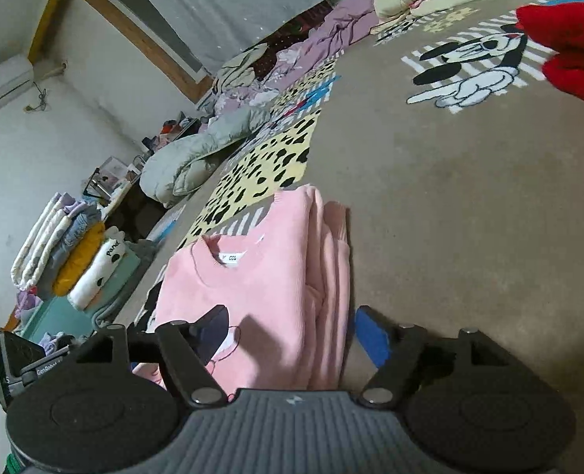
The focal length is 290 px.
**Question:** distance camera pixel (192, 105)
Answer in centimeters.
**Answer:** It's roughly 181.7 cm from the lens.

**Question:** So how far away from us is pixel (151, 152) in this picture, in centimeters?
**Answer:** The camera is 208.0 cm from pixel (151, 152).

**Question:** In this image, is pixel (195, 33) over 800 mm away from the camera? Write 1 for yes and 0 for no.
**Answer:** 1

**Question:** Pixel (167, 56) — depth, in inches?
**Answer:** Roughly 62.6 in from the viewpoint.

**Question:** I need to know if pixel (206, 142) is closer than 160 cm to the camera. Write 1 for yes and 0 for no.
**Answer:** 1

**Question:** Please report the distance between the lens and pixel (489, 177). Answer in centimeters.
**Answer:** About 14.5 cm from the camera.

